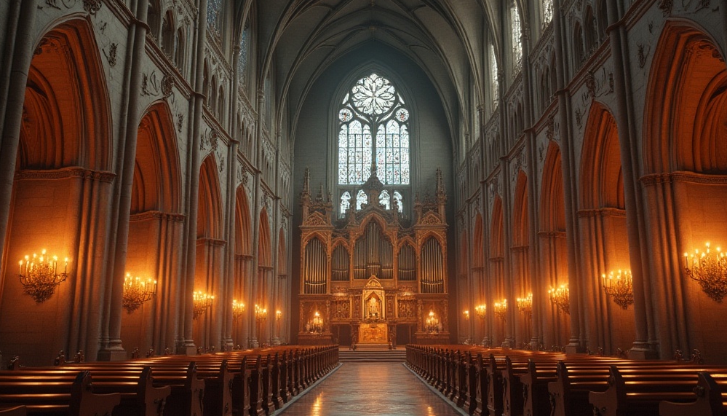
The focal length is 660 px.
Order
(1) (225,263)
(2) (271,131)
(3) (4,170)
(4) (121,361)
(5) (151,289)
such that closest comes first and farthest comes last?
1. (3) (4,170)
2. (4) (121,361)
3. (5) (151,289)
4. (1) (225,263)
5. (2) (271,131)

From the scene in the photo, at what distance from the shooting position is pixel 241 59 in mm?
33319

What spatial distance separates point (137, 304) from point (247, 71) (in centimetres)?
1832

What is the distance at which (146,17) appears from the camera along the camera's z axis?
60.5 feet

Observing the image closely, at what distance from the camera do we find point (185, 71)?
22924mm

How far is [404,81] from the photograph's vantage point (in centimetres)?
4903

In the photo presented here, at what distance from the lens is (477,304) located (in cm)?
3888

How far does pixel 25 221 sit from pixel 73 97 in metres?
3.13

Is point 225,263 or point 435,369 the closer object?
point 435,369

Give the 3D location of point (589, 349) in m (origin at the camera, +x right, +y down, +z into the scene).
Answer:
(6.84, 4.27, 20.02)

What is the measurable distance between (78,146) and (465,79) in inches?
1195

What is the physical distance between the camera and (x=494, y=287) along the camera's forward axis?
114 ft

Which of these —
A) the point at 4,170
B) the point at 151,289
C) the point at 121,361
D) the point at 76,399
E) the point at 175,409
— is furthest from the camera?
the point at 151,289

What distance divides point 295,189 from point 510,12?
23.0 metres

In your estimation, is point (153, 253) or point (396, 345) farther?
point (396, 345)

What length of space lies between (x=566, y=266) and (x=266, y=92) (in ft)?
73.4

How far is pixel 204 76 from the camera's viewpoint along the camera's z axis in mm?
25178

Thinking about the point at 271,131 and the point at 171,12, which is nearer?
the point at 171,12

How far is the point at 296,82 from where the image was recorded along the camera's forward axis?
47.8 meters

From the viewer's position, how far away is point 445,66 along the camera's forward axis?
4332 centimetres

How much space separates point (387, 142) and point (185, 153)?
92.8ft

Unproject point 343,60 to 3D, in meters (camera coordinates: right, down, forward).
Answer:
(-1.53, -11.14, 49.11)

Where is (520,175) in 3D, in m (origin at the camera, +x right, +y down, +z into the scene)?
(6.88, -1.44, 28.61)
